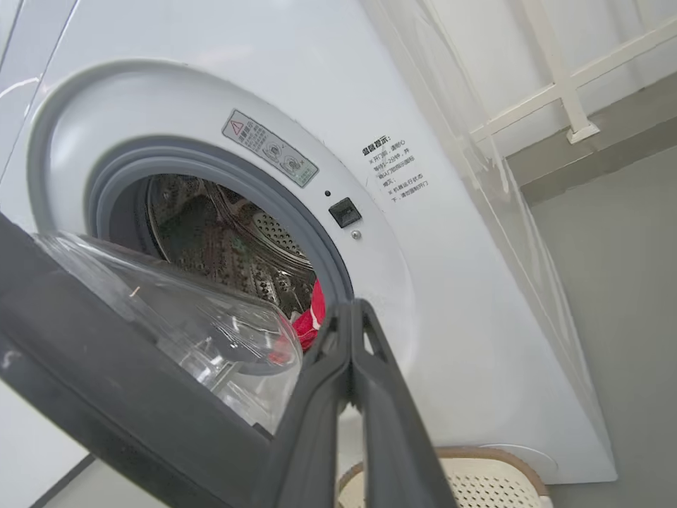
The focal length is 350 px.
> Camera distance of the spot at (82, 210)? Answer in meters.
0.40 meters
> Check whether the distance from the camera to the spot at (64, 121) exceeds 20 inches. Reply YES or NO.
NO
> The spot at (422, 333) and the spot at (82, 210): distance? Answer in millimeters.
410 millimeters
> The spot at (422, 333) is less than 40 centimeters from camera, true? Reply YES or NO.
YES
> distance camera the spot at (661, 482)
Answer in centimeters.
37 centimeters
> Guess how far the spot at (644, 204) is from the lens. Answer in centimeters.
76 centimeters
